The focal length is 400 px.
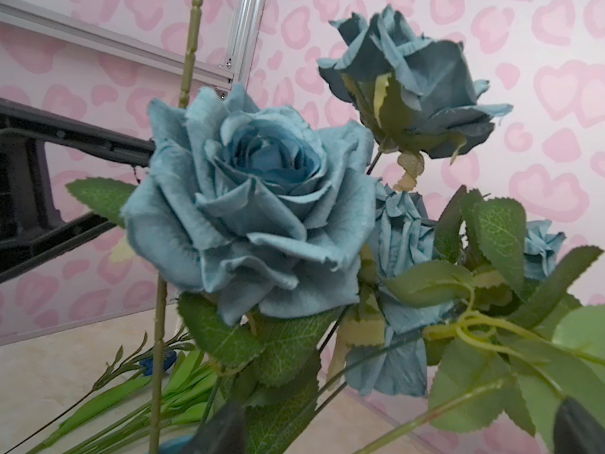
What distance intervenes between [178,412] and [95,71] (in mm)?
466

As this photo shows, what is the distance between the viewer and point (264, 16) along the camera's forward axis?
778 millimetres

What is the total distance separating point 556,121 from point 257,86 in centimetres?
54.7

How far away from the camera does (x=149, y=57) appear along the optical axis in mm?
684

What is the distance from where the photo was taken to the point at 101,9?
64.4 cm

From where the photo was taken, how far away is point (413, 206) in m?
0.19

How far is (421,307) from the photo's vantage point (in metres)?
0.18

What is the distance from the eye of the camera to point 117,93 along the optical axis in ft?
2.30

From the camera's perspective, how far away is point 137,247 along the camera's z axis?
0.13 m

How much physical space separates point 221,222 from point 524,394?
0.363ft

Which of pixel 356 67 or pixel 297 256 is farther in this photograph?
pixel 356 67

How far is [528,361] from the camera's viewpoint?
0.13 m

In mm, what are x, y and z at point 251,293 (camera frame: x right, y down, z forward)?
(-15, 20, 141)

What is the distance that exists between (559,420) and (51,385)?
2.029ft

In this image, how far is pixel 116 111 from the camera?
2.327 ft

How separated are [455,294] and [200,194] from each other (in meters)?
0.11

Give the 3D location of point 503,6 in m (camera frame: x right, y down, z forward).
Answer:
(0.282, -0.293, 0.501)

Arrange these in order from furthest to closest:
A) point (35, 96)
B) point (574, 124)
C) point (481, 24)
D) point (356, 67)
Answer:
point (35, 96) → point (481, 24) → point (574, 124) → point (356, 67)

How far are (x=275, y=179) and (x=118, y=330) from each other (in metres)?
0.64

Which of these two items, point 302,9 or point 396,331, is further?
point 302,9

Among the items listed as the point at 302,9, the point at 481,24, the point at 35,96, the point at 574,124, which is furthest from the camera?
the point at 302,9

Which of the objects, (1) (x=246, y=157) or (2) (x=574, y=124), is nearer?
(1) (x=246, y=157)

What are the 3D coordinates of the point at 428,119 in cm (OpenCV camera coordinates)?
(5.2, -4.1, 15.5)
